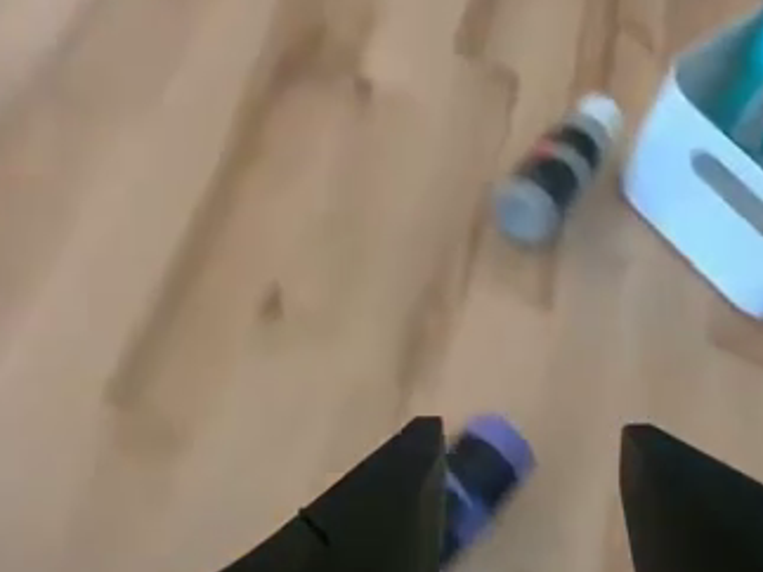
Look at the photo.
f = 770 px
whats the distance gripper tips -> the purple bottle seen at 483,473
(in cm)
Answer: 19.5 cm.
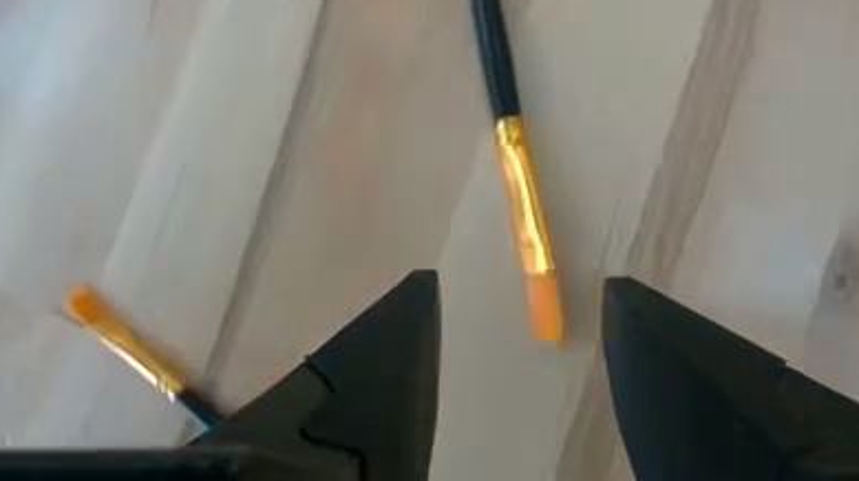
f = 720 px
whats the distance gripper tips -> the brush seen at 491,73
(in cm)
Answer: 8.4 cm.
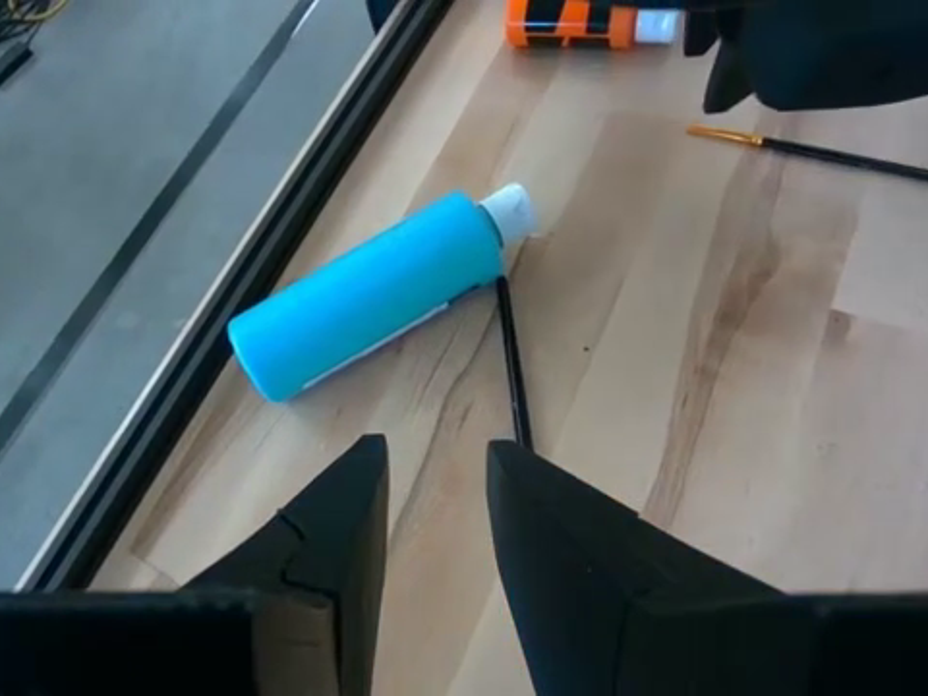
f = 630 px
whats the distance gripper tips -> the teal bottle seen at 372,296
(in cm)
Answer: 19.6 cm.
